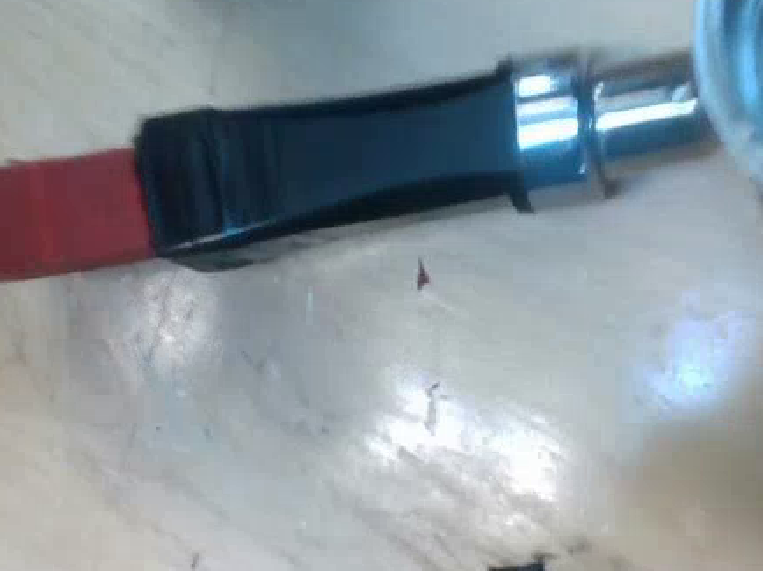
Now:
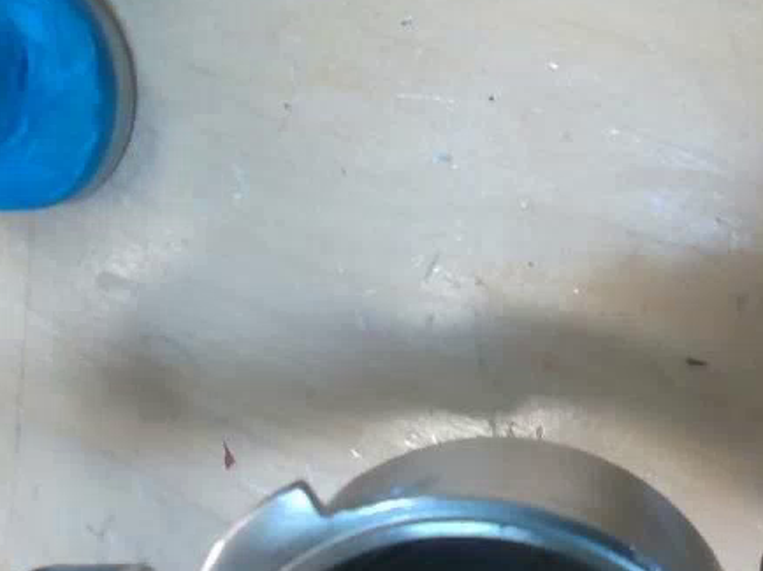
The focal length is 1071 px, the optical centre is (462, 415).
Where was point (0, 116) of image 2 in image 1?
out of view
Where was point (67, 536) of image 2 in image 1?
[216, 359]
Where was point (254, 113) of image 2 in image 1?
out of view
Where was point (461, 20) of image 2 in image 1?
out of view
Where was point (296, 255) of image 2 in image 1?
[536, 25]
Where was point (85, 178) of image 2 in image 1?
out of view
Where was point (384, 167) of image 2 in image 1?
out of view
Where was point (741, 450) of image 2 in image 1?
out of view
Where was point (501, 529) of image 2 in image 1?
out of view
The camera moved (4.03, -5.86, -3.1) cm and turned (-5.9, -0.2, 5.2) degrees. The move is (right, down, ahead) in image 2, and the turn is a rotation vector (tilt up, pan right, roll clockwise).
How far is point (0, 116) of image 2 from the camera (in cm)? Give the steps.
Same point in image 1: out of view, so can't triangulate
Depth ≈ 20.1 cm
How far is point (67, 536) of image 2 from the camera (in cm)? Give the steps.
Same point in image 1: (216, 359)
Lens distortion: small
With the camera's turn undone = (216, 359) rotated by (5.9, 0.2, -5.2) degrees = (208, 270)
Disparity in y = 270 - 536 = -266 px
Pixels from centre = 270 - 415 = -145 px
Depth = (focal length × move down - pixels from centre × move ahead) / disparity = (1071 × (-5.86) - (-145) × (-3.1)) / (-266) = (-6276.06 - 449.5) / (-266) = -6725.56 / (-266) = 25.3 cm
